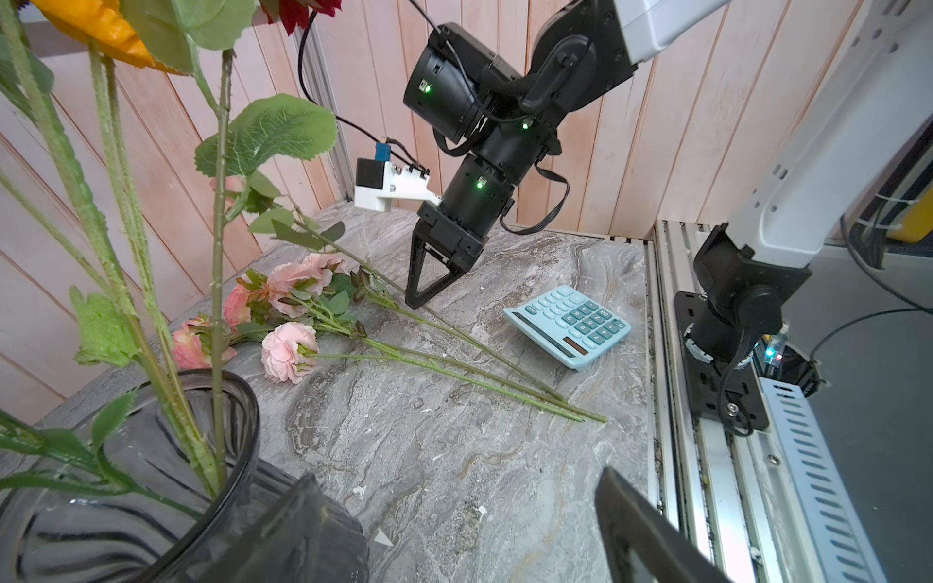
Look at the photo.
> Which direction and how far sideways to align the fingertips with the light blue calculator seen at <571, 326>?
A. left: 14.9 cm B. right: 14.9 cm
B. right: 14.9 cm
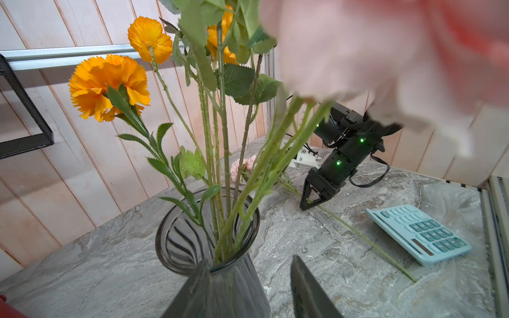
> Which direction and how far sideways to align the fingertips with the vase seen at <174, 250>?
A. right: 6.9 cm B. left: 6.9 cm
B. left: 6.9 cm
